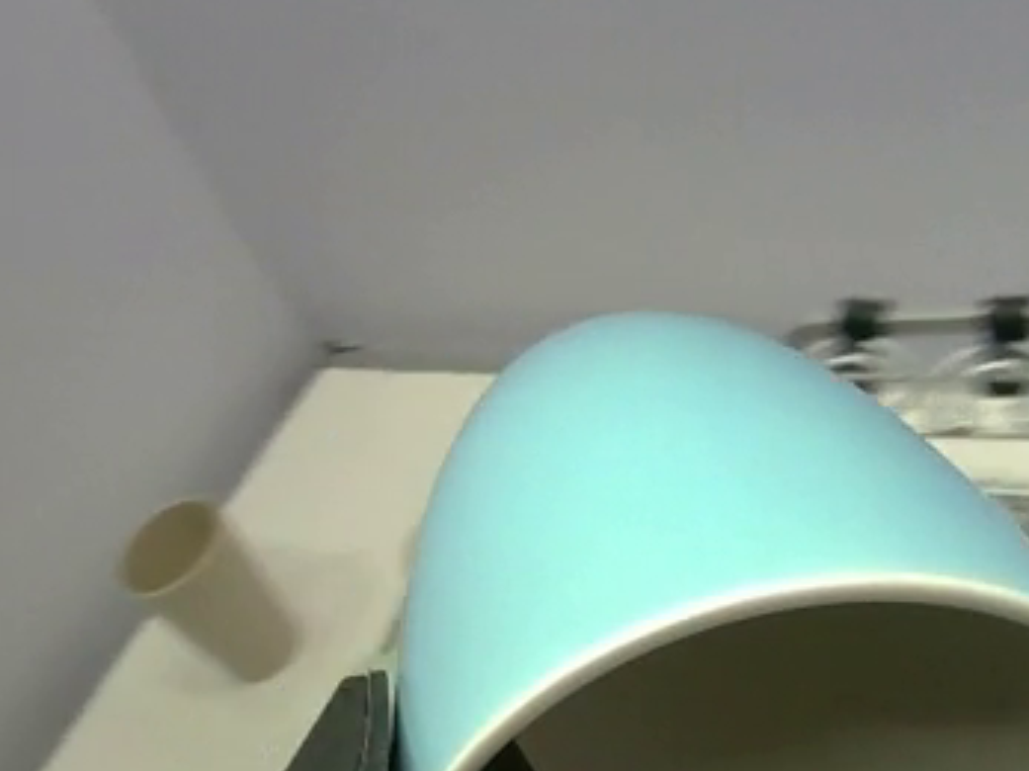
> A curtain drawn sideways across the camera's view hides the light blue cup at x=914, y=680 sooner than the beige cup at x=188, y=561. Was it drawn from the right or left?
right
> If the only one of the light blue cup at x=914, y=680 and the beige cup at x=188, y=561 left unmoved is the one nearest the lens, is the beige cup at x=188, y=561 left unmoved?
no
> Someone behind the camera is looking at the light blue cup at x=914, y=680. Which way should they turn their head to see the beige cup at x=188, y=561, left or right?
left
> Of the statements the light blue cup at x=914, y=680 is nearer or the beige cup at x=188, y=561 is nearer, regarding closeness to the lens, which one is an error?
the beige cup is nearer
